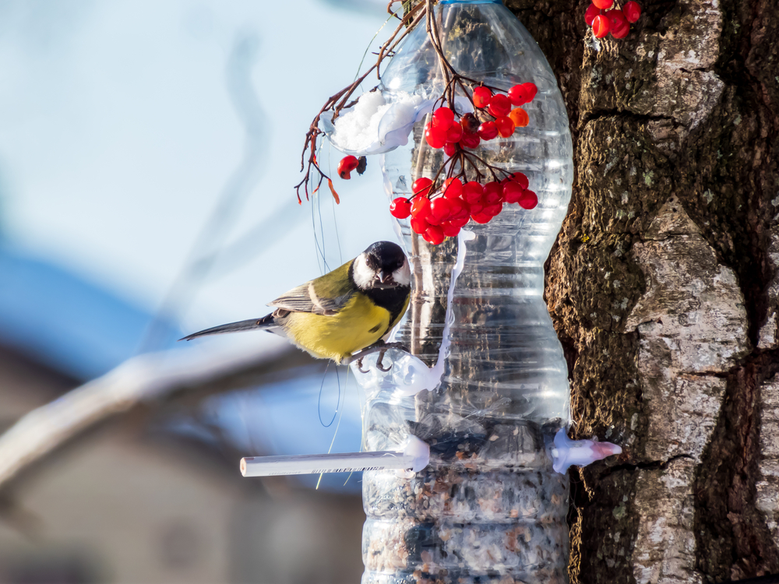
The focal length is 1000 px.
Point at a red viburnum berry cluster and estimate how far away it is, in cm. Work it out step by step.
Pixel: (456, 188)
Endpoints: (425, 240), (520, 84)
Apparent size = √((520 − 425)² + (240 − 84)²) = 183 px
Real size ≈ 8.4 cm
Depth = focal length × real size ÷ apparent size = 1000 × 8.4 ÷ 183 = 45.9 cm
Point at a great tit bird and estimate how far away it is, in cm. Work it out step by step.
Pixel: (339, 307)
Endpoints: (181, 339), (410, 279)
Apparent size = √((410 − 181)² + (339 − 279)²) = 237 px
Real size ≈ 13.5 cm
Depth = focal length × real size ÷ apparent size = 1000 × 13.5 ÷ 237 = 57.0 cm
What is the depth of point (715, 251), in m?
0.493
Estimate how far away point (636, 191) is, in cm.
50.5
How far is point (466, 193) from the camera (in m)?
0.457
